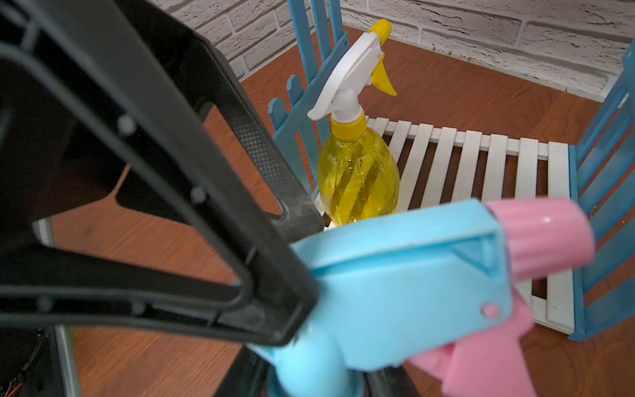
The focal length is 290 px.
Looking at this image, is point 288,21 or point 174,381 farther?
point 288,21

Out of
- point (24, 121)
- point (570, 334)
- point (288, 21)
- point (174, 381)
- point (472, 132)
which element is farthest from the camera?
point (288, 21)

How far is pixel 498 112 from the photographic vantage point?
17.06 inches

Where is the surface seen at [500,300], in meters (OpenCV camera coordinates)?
(0.041, 0.021, 0.066)

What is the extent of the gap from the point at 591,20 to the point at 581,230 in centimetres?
51.0

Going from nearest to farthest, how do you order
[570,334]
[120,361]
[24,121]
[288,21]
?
[24,121] < [570,334] < [120,361] < [288,21]

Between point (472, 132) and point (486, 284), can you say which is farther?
point (472, 132)

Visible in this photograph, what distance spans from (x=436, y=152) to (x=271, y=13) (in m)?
0.524

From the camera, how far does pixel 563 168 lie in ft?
1.136

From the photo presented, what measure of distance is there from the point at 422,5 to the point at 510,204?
0.614m

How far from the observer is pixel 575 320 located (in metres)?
0.263

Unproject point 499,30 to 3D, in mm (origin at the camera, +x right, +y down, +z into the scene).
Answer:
(309, -266, 471)

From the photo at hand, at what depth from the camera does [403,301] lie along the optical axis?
0.066 metres

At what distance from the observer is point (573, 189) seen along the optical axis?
328 millimetres

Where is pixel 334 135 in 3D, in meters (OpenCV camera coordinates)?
(0.016, -0.056, 0.268)

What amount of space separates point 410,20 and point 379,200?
0.458 metres

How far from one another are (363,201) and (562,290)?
200mm

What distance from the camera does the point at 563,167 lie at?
0.346 meters

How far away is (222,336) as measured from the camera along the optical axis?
67mm

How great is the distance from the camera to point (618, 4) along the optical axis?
0.354 metres

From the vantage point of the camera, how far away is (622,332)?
265 mm

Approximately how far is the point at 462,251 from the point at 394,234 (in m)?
0.015

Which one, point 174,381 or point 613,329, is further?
point 174,381
